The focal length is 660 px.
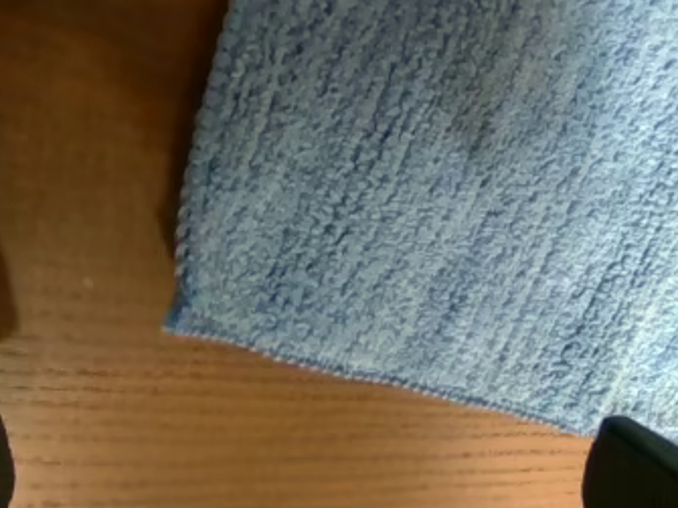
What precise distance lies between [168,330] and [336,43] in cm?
6.0

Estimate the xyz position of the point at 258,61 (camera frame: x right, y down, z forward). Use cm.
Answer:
(-1.4, -3.2, 10.8)

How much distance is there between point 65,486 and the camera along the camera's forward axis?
12.3cm

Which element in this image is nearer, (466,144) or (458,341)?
(466,144)

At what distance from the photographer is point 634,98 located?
157mm

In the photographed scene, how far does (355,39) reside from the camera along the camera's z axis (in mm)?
115

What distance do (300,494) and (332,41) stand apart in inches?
4.00

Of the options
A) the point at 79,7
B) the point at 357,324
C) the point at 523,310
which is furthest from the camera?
the point at 523,310

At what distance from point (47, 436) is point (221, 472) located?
3.9 centimetres

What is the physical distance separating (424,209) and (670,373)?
12.2cm

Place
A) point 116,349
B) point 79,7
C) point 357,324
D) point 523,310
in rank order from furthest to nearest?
point 523,310 > point 357,324 > point 116,349 > point 79,7

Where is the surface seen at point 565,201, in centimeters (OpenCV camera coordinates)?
(5.3, -1.3, 15.9)

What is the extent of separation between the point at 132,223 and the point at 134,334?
0.021 metres

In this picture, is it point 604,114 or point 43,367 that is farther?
point 604,114

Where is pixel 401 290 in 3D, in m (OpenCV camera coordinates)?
(0.013, 0.008, 0.143)

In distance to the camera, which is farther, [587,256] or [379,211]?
[587,256]

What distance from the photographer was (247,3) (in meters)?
0.103

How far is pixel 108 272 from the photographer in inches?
4.34

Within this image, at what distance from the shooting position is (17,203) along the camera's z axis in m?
0.098

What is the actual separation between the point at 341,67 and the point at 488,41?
0.033 meters

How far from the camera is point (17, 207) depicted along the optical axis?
98mm

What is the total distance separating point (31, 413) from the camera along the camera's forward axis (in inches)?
4.46

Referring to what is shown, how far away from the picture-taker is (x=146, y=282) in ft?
0.375
